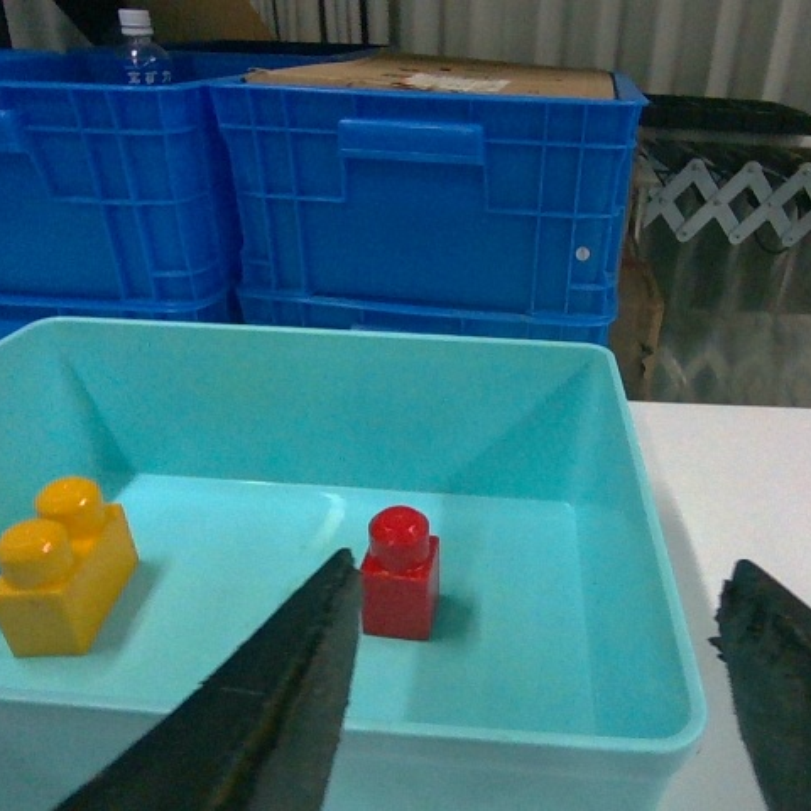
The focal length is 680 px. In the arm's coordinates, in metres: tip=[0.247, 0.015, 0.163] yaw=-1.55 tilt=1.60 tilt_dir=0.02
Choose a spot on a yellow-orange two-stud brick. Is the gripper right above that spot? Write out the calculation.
Yellow-orange two-stud brick: at (58, 568)
Going straight down, the gripper lands: below the image
Offset right in the image ≈ -0.180 m
Offset up in the image ≈ 0.131 m
Image right, in the arm's axes = (cos(yaw), sin(yaw)) = (cos(-1.55), sin(-1.55)) = (0.021, -1.000)
Image up, in the arm's axes = (-sin(yaw), cos(yaw)) = (1.000, 0.021)
Move = offset right × image right + offset up × image up = -0.180 × (0.021, -1.000) + 0.131 × (1.000, 0.021) = (0.127, 0.183) m
Goal = tip + move = (0.247, 0.015) + (0.127, 0.183) = (0.374, 0.198) m
Distance to move = √(0.127² + 0.183²) = 0.223 m
Lined up (within 0.02 m)? 0.223 ≥ 0.02, so no
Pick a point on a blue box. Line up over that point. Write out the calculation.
Blue box: at (647, 511)
Going straight down, the gripper lands: below the image
Offset right in the image ≈ 0.048 m
Offset up in the image ≈ 0.113 m
Image right, in the arm's axes = (cos(yaw), sin(yaw)) = (cos(-1.55), sin(-1.55)) = (0.021, -1.000)
Image up, in the arm's axes = (-sin(yaw), cos(yaw)) = (1.000, 0.021)
Move = offset right × image right + offset up × image up = 0.048 × (0.021, -1.000) + 0.113 × (1.000, 0.021) = (0.114, -0.046) m
Goal = tip + move = (0.247, 0.015) + (0.114, -0.046) = (0.361, -0.031) m
Distance to move = √(0.114² + (-0.046)²) = 0.123 m
Lined up before moving (within 0.02 m)? 0.123 ≥ 0.02, so no
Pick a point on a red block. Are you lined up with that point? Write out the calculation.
Red block: at (402, 575)
Going straight down, the gripper lands: below the image
Offset right in the image ≈ -0.042 m
Offset up in the image ≈ 0.142 m
Image right, in the arm's axes = (cos(yaw), sin(yaw)) = (cos(-1.55), sin(-1.55)) = (0.021, -1.000)
Image up, in the arm's axes = (-sin(yaw), cos(yaw)) = (1.000, 0.021)
Move = offset right × image right + offset up × image up = -0.042 × (0.021, -1.000) + 0.142 × (1.000, 0.021) = (0.141, 0.045) m
Goal = tip + move = (0.247, 0.015) + (0.141, 0.045) = (0.388, 0.060) m
Distance to move = √(0.141² + 0.045²) = 0.148 m
Lined up (within 0.02 m)? 0.148 ≥ 0.02, so no
